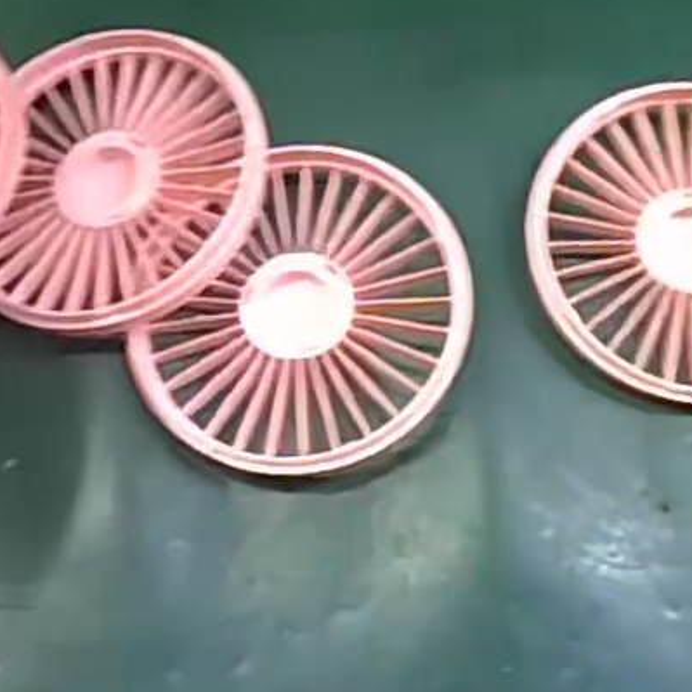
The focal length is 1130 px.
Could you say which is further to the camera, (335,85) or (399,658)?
(335,85)

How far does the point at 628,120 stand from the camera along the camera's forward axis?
321mm

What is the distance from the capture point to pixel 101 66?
0.319 metres

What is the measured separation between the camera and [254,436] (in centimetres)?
29.2

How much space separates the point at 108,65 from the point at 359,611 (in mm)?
167

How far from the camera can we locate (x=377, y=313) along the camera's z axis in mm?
297

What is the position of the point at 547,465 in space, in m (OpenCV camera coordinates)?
(0.053, 0.031, 0.303)

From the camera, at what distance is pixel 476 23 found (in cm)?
33.5

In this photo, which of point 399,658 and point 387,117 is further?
point 387,117

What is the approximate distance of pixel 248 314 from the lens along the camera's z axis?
0.299 m

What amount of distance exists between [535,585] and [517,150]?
0.118 meters

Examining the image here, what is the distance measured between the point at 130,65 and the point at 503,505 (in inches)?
6.34

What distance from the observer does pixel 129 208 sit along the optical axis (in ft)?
0.991

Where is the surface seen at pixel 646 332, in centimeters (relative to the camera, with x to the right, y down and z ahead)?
(8.1, -0.4, 30.8)

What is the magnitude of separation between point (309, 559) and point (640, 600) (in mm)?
85

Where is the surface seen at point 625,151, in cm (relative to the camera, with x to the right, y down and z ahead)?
(7.9, -5.5, 31.9)

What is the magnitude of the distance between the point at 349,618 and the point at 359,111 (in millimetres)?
138

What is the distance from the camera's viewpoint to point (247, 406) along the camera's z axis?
295mm

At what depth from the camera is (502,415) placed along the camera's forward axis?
0.305 metres

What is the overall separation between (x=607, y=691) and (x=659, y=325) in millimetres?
95
